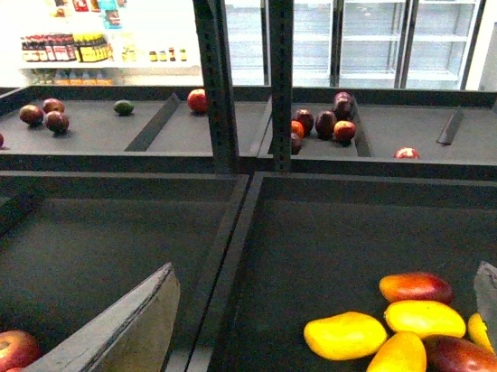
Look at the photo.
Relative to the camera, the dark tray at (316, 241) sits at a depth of 77 centimetres.
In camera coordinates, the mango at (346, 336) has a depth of 52 centimetres.
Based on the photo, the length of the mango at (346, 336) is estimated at 11 centimetres.
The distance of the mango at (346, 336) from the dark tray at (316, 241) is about 27 centimetres.
